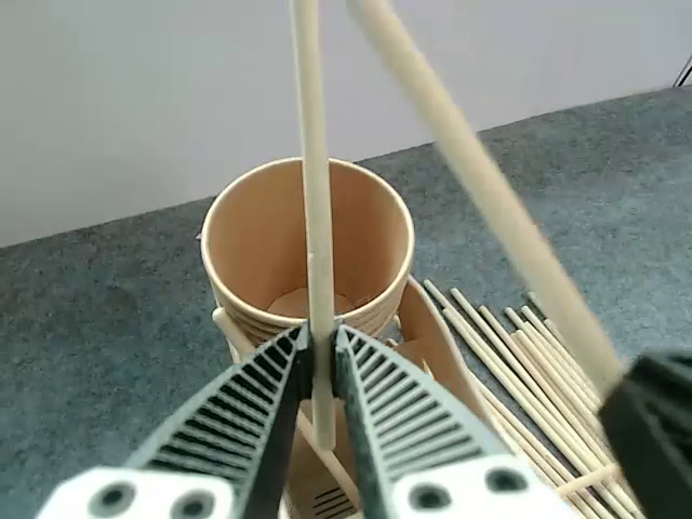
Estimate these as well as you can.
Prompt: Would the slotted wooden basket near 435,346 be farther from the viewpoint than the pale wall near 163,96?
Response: nope

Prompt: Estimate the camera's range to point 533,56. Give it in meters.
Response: Somewhere near 0.475 meters.

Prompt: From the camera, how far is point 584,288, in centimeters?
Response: Somewhere near 38.5 centimeters.

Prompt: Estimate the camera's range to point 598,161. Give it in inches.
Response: Maybe 19.2 inches.

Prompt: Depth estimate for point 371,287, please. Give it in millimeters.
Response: That's 232 millimeters.

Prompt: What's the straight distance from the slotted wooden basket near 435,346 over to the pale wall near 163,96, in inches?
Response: ~11.6 inches

